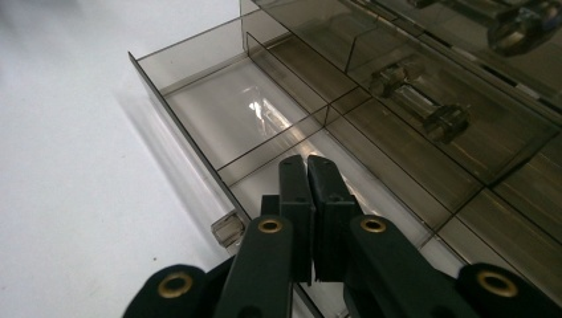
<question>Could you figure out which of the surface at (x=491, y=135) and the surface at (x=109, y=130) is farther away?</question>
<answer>surface at (x=109, y=130)</answer>
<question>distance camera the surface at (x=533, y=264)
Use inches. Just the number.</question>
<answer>4.0</answer>
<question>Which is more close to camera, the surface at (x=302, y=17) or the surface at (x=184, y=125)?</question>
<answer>surface at (x=302, y=17)</answer>
